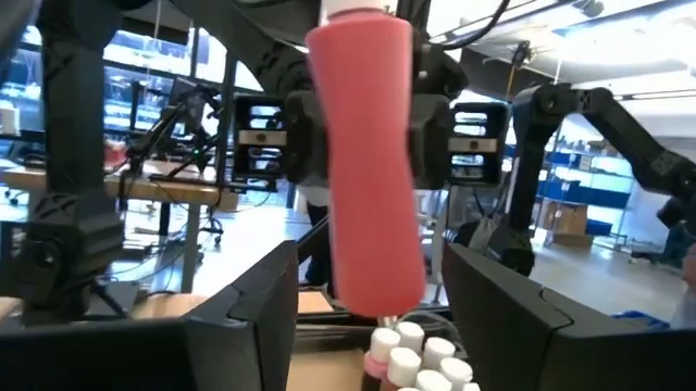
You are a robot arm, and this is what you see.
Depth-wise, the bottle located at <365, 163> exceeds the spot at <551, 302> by 7.6 centimetres.
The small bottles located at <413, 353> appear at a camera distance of 30.0 centimetres.
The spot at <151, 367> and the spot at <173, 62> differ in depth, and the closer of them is the spot at <151, 367>.
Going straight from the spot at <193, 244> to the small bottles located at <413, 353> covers 164.4 centimetres.
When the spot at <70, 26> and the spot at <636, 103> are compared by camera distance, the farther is the spot at <636, 103>.
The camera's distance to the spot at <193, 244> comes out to 171.9 centimetres.
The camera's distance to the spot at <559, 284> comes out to 335.3 centimetres.
